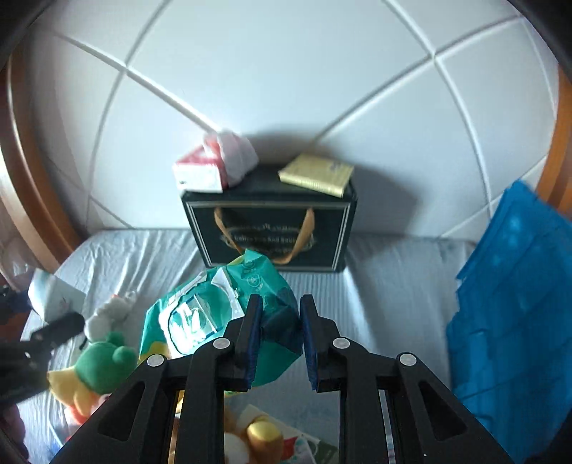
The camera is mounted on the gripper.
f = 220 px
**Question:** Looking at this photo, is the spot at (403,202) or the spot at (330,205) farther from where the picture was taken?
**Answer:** Of the spot at (403,202) and the spot at (330,205), the more remote from the camera is the spot at (403,202).

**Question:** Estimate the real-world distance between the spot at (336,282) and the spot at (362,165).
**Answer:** The direct distance between the spot at (336,282) and the spot at (362,165) works out to 24.1 centimeters.

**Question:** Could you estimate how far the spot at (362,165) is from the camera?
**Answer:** The spot at (362,165) sits 40.8 centimeters from the camera.

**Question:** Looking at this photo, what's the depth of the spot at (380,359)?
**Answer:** The estimated depth of the spot at (380,359) from the camera is 6.7 centimeters.

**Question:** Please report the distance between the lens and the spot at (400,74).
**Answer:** From where the picture was taken, the spot at (400,74) is about 26.3 centimeters away.

